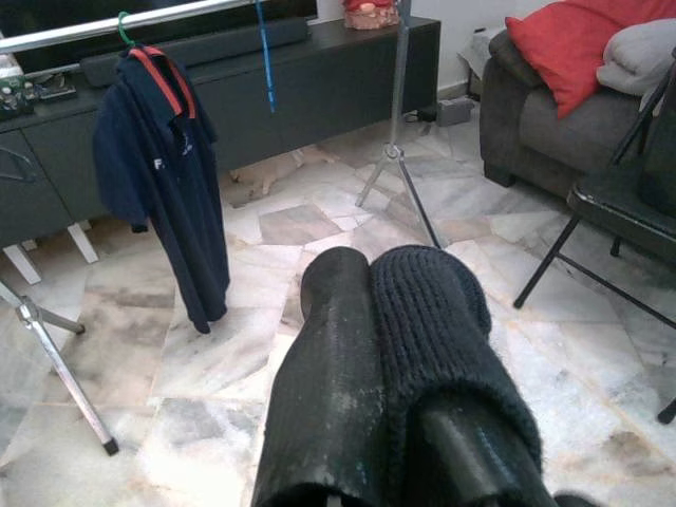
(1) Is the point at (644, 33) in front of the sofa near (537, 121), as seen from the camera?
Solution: Yes
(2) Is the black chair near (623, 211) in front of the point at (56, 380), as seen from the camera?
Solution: Yes
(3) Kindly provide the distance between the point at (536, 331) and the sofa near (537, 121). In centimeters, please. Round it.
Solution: approx 68cm
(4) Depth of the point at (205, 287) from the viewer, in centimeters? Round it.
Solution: The depth is 103cm.
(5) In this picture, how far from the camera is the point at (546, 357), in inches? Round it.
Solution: The point at (546, 357) sits about 41in away.
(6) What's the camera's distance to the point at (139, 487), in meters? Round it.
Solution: It's 0.88m away.
